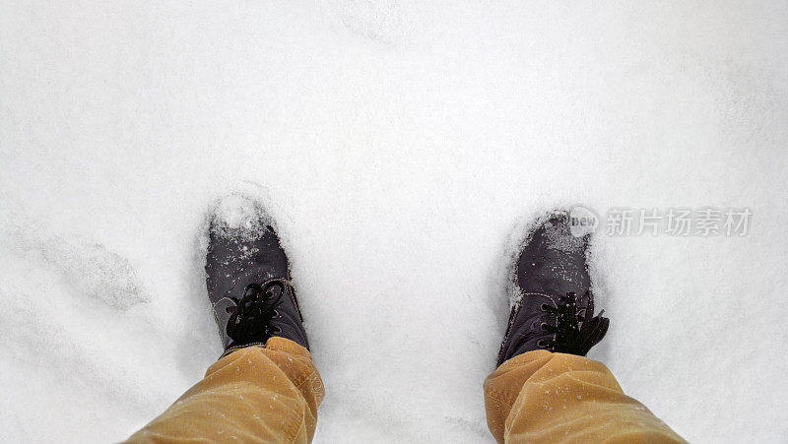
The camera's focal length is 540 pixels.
The segment joining the boot near (250, 279) and the boot lace near (574, 326) has a length of 0.399 meters.
From the look of it, the boot lace near (574, 326) is 0.619 meters from the camera.
The actual distance between point (461, 234) and point (232, 139) is close to 0.315 meters.
